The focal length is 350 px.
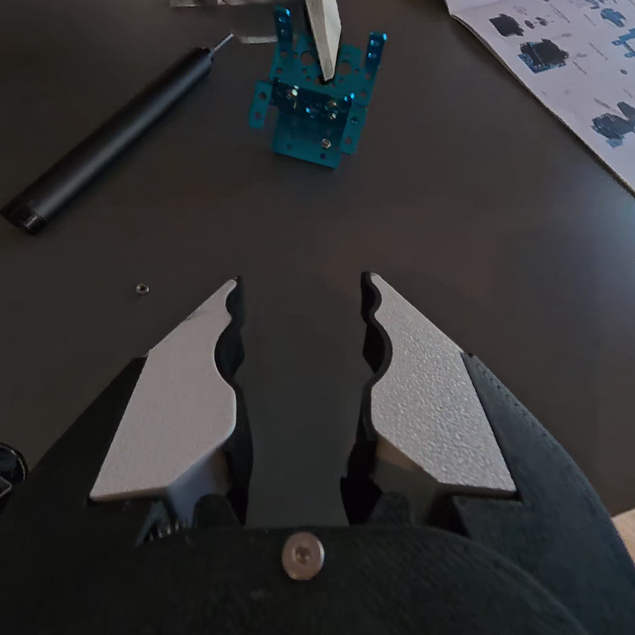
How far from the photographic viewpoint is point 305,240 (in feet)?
0.63

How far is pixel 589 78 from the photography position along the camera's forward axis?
0.915ft

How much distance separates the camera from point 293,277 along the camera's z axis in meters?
0.18

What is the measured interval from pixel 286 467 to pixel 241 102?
8.61 inches

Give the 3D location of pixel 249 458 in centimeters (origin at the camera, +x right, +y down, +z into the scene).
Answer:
(-2.8, 5.7, 14.6)

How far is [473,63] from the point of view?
0.883ft

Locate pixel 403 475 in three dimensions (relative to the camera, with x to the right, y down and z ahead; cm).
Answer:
(1.6, 3.0, 6.8)

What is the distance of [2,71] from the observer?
0.21 m

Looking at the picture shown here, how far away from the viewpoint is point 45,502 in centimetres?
6.0

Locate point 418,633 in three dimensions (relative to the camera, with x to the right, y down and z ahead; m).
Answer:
(0.012, 0.038, 0.044)

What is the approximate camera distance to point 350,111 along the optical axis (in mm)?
180

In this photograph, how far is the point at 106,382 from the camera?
15.1 cm

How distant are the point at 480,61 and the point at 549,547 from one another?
330 mm

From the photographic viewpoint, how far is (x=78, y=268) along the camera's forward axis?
0.553 feet

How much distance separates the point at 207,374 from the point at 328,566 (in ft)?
0.17
